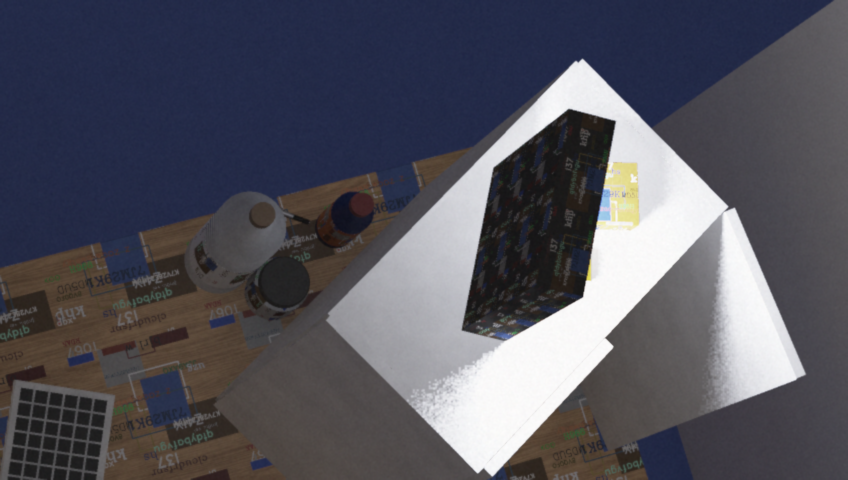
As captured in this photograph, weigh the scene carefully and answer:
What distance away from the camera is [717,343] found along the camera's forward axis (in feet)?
11.08

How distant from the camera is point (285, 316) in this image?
3771 mm

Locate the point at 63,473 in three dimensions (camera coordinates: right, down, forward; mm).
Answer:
(-457, 296, 3657)

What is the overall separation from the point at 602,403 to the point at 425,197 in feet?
1.46

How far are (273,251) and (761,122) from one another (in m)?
0.78

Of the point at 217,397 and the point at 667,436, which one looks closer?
the point at 217,397

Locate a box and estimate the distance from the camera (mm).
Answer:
(539, 226), 2895 mm

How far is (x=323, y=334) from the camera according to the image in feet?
10.28

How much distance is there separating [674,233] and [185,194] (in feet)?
4.50

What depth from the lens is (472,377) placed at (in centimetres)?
311.7

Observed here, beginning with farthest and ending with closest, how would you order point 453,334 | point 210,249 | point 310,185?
point 310,185, point 210,249, point 453,334

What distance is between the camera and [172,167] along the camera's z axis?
441.7cm

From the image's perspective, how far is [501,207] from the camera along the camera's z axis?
308.0 cm

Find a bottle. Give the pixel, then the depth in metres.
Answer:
[235,242], 3.526 metres

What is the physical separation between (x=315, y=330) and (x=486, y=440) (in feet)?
0.73

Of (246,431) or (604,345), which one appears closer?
(604,345)

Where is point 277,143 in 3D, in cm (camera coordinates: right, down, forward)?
(-22.7, -14.9, 446.6)

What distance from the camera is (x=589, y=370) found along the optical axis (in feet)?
10.34

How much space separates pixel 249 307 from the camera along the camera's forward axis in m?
3.77
